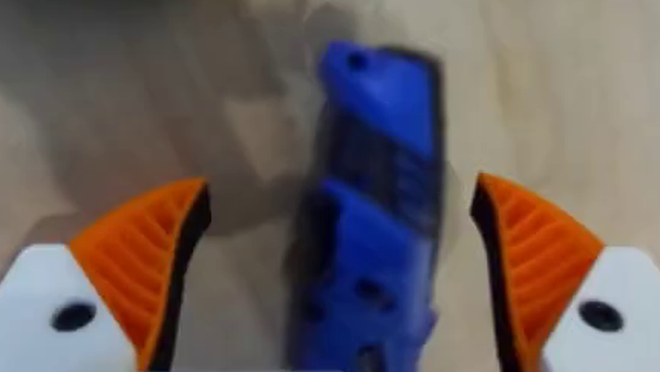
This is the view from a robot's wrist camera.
Input: which is nearer, the surface at (19, 342) or the surface at (288, 161)
Tell me briefly.
Output: I'd say the surface at (19, 342).
Input: ok so the surface at (293, 173) and the surface at (101, 355), which one is further away from the camera in this shot
Tell me briefly.
Output: It would be the surface at (293, 173).
Input: Which of the surface at (83, 5) and the surface at (222, 213) is at the front, depth-wise? Tell me briefly.
Output: Looks like the surface at (83, 5).
